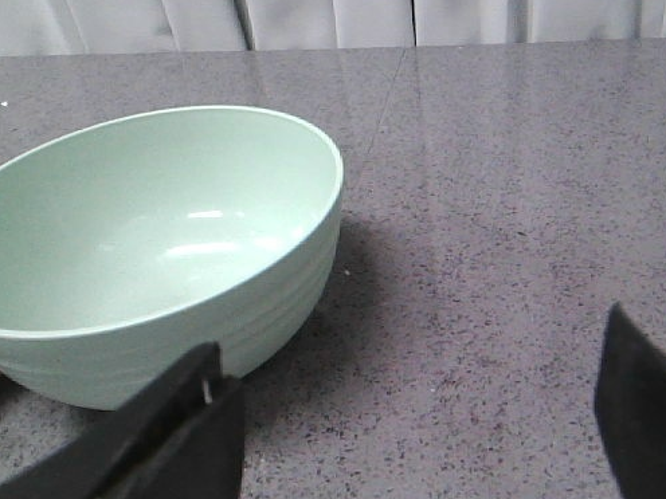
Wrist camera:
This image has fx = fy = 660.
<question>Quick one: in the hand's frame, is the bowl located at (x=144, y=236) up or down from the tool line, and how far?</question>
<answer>down 9.2cm</answer>
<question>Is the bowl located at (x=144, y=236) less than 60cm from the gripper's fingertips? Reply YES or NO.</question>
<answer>YES</answer>
